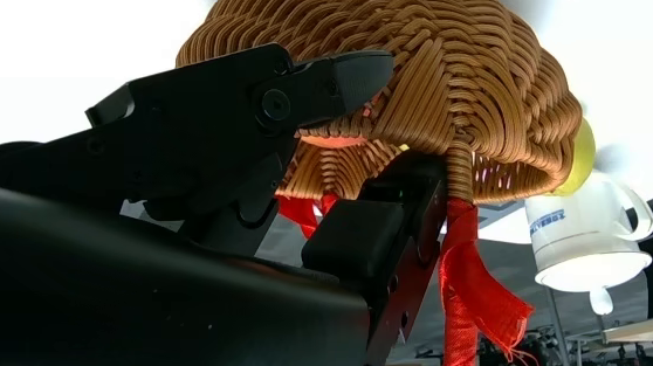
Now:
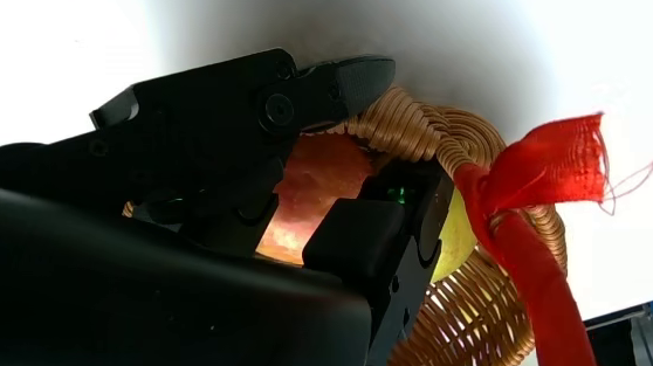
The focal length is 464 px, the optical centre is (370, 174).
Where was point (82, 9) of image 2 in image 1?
out of view
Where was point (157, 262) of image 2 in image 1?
on the gripper
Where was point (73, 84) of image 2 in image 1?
out of view
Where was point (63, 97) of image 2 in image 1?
out of view
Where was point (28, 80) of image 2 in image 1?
out of view
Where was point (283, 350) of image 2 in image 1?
on the gripper
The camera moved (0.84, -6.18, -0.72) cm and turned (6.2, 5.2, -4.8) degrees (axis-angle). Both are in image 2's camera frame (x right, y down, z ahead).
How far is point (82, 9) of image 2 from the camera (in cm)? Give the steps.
Same point in image 1: out of view, so can't triangulate
Depth ≈ 18.0 cm
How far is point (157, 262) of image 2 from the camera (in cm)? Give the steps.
Same point in image 1: it moves with the camera, so can't triangulate
Depth ≈ 5.9 cm
